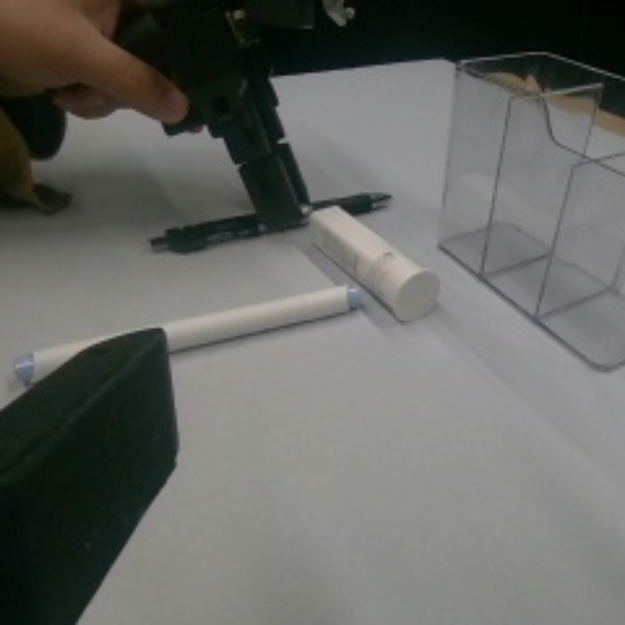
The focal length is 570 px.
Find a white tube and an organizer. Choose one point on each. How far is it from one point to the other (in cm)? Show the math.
White tube: at (404, 285), depth ≈ 25.8 cm
Organizer: at (602, 167), depth ≈ 21.3 cm
Difference in the image plane ≈ 8.4 cm
Depth difference = 25.8 - 21.3 = 4.5 cm
Total distance = sqrt(difference in the image plane^2 + depth difference^2) = sqrt(8.4^2 + 4.5^2) = 9.5 cm
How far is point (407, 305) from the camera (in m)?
0.265
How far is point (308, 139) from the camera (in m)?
0.455
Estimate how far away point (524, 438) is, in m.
0.217
